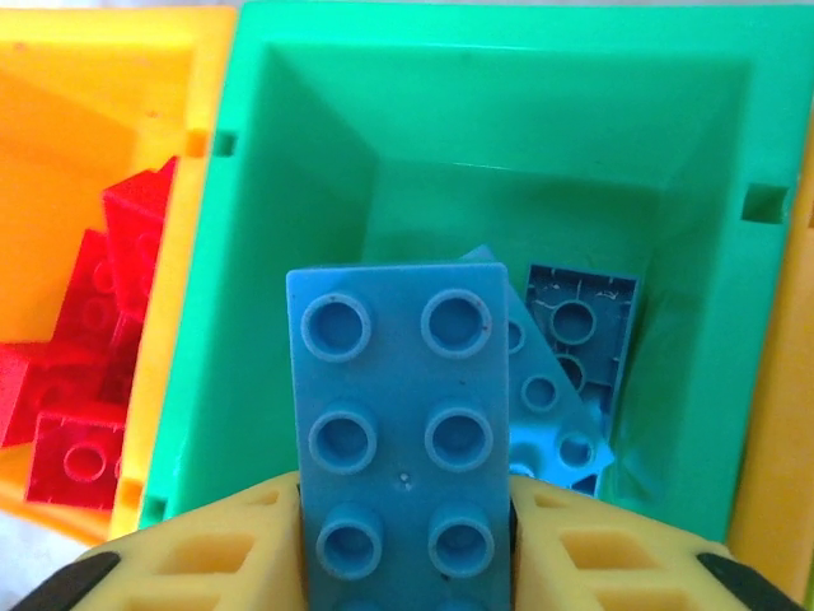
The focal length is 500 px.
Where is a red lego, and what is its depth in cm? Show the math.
Pixel: (80, 435)
Opposite edges: (69, 505), (83, 402)
Size in pixels = sqrt((83 - 69)**2 + (505 - 402)**2) = 104 px
True size ~ 3.4 cm
Depth = focal length * true size / size in pixels = 500 * 3.4 / 104 = 16.3 cm
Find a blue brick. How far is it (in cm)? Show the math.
Pixel: (400, 349)
Opposite edges: (298, 440), (508, 436)
Size in pixels = sqrt((508 - 298)**2 + (440 - 436)**2) = 210 px
True size ~ 3.1 cm
Depth = focal length * true size / size in pixels = 500 * 3.1 / 210 = 7.4 cm
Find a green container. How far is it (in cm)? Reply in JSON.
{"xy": [626, 140], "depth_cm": 12.7}
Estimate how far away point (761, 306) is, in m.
0.084
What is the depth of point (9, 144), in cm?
17.7
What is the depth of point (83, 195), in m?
0.206
